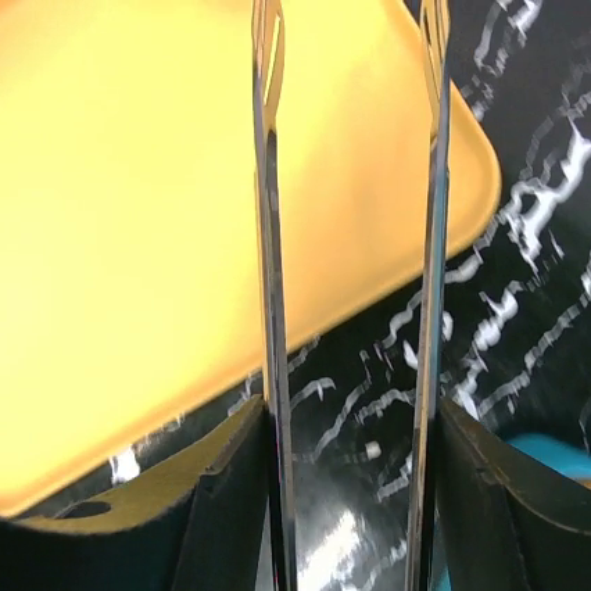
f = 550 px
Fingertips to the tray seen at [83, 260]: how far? Around 18.1 centimeters to the tray seen at [83, 260].
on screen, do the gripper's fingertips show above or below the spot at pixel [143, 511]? In the camera image, the gripper's fingertips are above the spot at pixel [143, 511].
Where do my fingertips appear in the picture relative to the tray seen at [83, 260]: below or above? The fingertips appear below the tray seen at [83, 260] in the picture.
